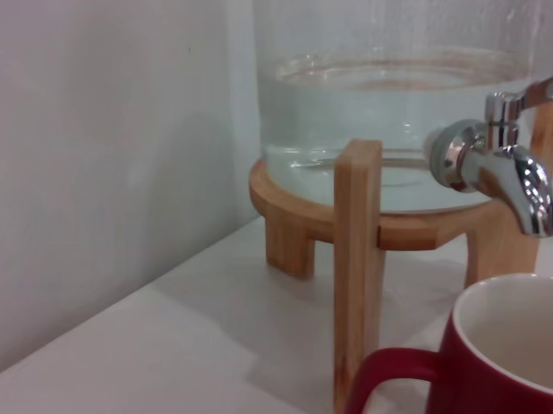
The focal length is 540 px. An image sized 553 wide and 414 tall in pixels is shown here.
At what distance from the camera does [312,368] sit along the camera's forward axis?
313 millimetres

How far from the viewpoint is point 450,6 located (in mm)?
248

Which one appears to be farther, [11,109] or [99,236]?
[99,236]

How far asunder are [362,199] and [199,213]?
0.249 meters

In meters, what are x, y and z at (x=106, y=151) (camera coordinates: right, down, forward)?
(-0.113, -0.037, 0.362)

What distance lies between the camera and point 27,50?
303mm

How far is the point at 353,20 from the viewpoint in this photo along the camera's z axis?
0.881 feet

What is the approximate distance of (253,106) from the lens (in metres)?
0.483

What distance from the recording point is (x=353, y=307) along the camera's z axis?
24.2 cm

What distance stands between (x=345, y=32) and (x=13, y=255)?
227 mm

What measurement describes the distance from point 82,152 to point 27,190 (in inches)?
1.68

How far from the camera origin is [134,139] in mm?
379

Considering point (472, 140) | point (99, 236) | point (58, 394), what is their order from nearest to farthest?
point (472, 140) < point (58, 394) < point (99, 236)

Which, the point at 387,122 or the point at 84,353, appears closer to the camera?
the point at 387,122

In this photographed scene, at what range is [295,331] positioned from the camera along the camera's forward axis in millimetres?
345

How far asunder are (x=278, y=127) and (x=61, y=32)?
0.470ft

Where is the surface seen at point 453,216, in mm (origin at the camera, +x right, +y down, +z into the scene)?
(83, 5, 260)

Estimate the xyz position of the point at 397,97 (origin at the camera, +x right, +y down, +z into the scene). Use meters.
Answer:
(0.054, -0.049, 0.245)

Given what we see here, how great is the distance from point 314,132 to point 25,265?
0.195 meters

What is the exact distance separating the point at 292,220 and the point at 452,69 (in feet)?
0.340

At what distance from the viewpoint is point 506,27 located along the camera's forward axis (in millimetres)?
250

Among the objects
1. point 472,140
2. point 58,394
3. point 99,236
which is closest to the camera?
point 472,140
